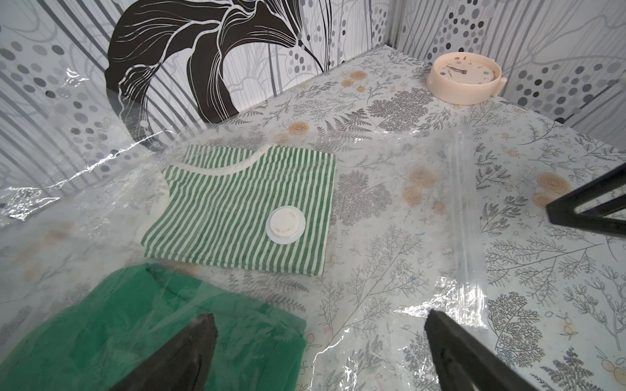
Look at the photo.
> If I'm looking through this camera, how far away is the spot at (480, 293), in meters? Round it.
0.24 meters
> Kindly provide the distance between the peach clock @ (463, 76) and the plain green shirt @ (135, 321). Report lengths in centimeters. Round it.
63 centimeters
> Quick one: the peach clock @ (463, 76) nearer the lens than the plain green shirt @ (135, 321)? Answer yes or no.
no
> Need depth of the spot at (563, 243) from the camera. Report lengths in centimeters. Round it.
27 centimeters
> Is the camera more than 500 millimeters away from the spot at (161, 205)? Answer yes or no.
no
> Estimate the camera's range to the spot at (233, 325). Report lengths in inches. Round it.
10 inches
